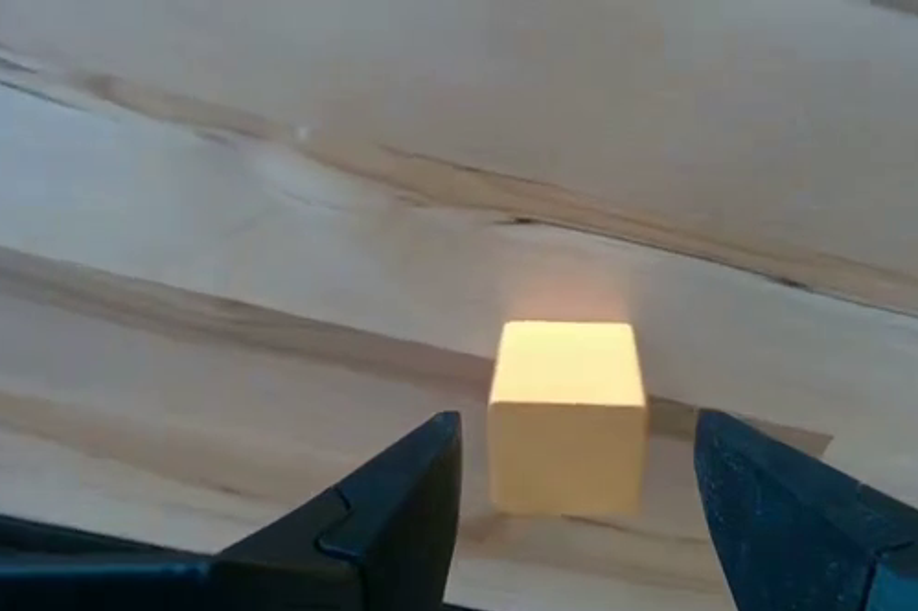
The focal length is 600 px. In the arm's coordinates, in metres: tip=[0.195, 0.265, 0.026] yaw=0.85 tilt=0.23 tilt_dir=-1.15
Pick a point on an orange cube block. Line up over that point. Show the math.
Orange cube block: pixel (565, 416)
Spot straight below the gripper: (586, 428)
Error right in the image: about -0.004 m
Error up in the image: about 0.002 m
Image right, in the arm's axes = (cos(yaw), sin(yaw)) = (cos(0.85), sin(0.85)) = (0.660, 0.751)
Image up, in the arm's axes = (-sin(yaw), cos(yaw)) = (-0.751, 0.660)
Move = error right * image right + error up * image up = -0.004 * (0.660, 0.751) + 0.002 * (-0.751, 0.660) = (-0.004, -0.002) m
Target = tip + move = (0.195, 0.265) + (-0.004, -0.002) = (0.191, 0.263) m
Distance to move = sqrt((-0.004)^2 + (-0.002)^2) = 0.004 m
Lined up already (within 0.02 m)? 0.004 < 0.02, so yes
